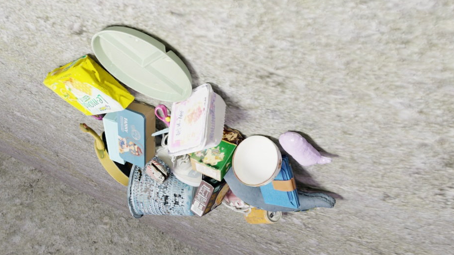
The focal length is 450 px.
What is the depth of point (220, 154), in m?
1.032
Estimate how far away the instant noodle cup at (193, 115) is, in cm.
96.2
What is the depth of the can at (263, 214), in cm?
145.8
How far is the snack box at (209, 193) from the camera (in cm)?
124.8
